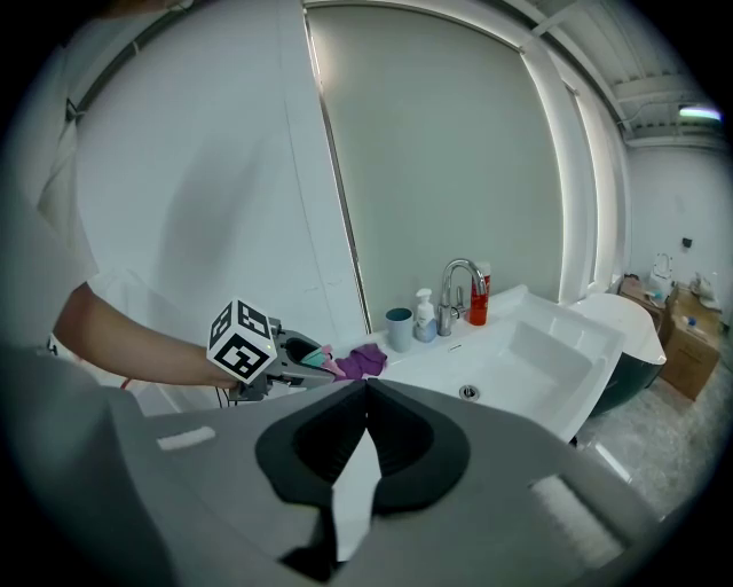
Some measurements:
[request] Tell me the distance from the camera to pixel (229, 310).
[reply] 18.5 cm
[request] is pixel (288, 311) nearer to camera compared to pixel (377, 294)
Reply YES or NO.
[reply] YES
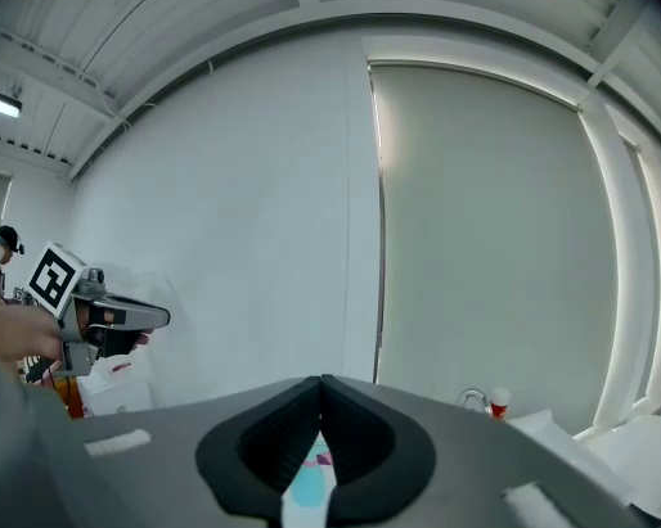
[request] Tell me the distance from the camera to pixel (374, 337).
[reply] 53.1 cm
[request] is pixel (171, 125) nearer to camera compared to pixel (167, 330)
Reply YES or NO.
[reply] NO
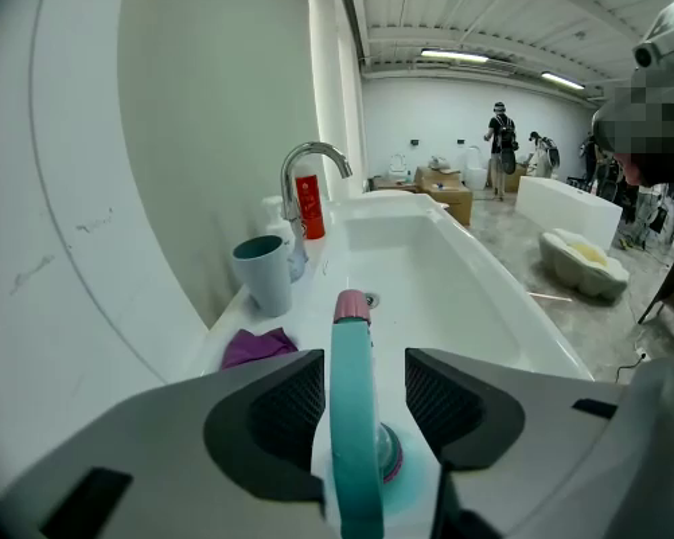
[request] Tell me the distance from the camera to pixel (440, 97).
[reply] 319.0 cm
[request] is pixel (275, 299) nearer to camera compared to pixel (285, 180)
Reply YES or NO.
[reply] YES
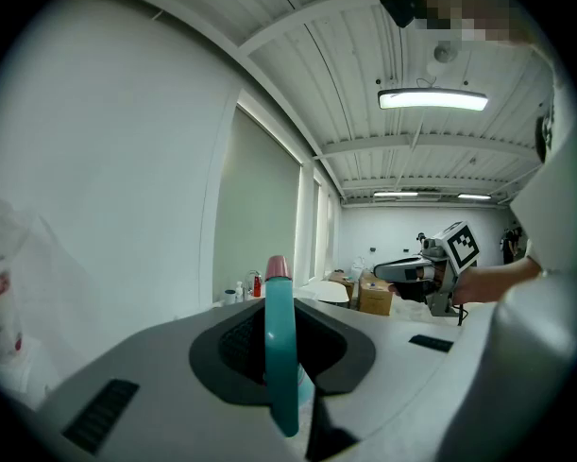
[request] Tell me the distance from the camera to pixel (361, 152).
[reply] 232.2 cm
[request] is pixel (323, 217) nearer to camera compared to pixel (293, 143)
Reply YES or NO.
[reply] NO
